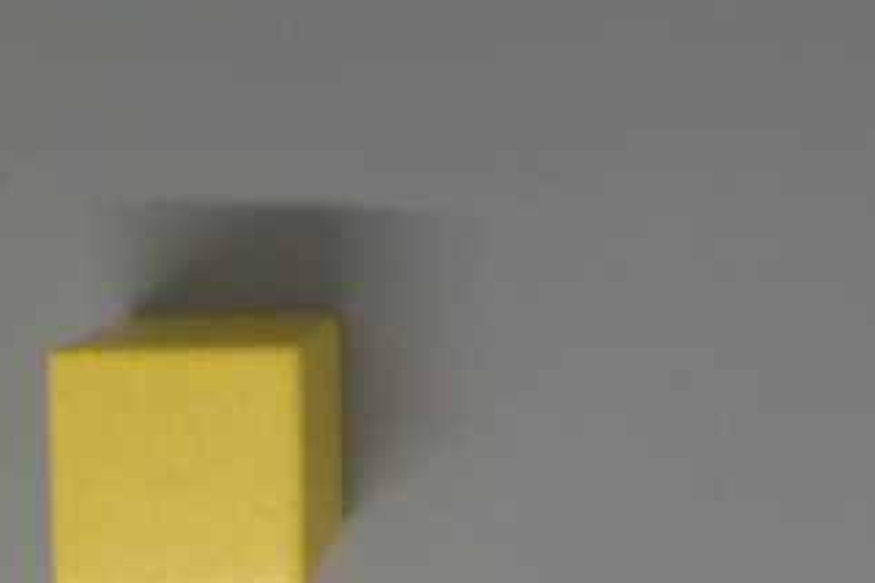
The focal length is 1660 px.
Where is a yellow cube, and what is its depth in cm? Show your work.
Location: (190, 422)
Endpoints: (53, 461), (340, 454)
Size in pixels = √((340 - 53)² + (461 - 454)²) = 287 px
True size ≈ 5.4 cm
Depth = focal length · true size / size in pixels = 1660 · 5.4 / 287 = 31.2 cm
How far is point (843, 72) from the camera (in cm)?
33.2
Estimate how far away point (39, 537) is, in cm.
33.7
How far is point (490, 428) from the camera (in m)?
0.336
